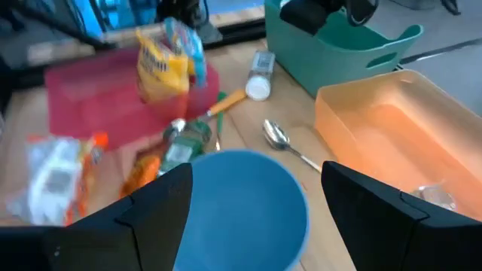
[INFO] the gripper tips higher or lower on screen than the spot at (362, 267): higher
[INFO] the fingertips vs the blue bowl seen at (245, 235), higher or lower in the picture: higher
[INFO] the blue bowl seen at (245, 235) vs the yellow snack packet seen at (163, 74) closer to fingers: the blue bowl
